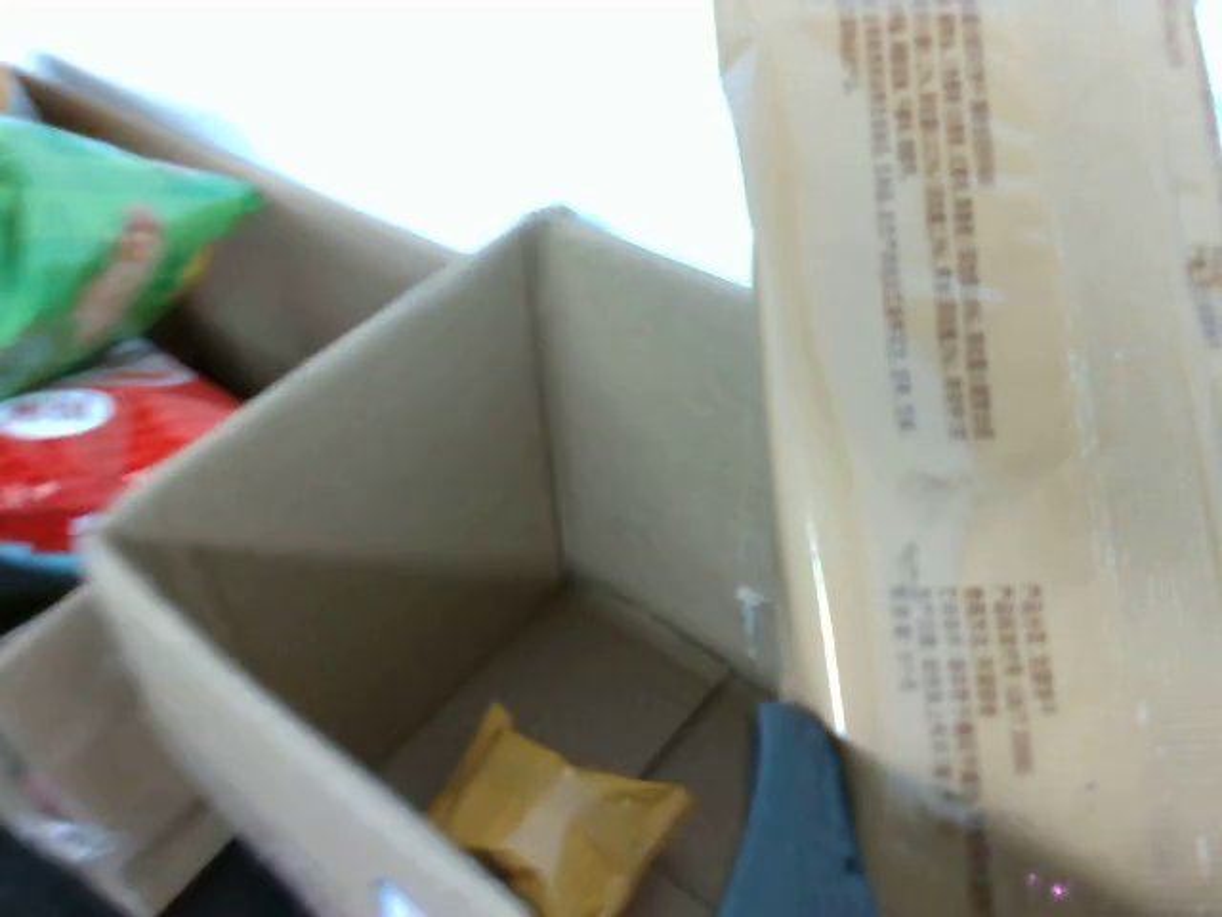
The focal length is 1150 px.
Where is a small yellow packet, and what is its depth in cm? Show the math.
Position in the image: (558, 828)
Opposite edges: (461, 761), (644, 871)
Span in the image = √((644 − 461)² + (871 − 761)²) = 214 px
Actual span ≈ 8.0 cm
Distance = focal length × actual span ÷ span in the image = 1150 × 8.0 ÷ 214 = 43.0 cm
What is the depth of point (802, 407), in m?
0.14
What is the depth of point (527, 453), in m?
0.43
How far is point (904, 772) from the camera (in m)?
0.12
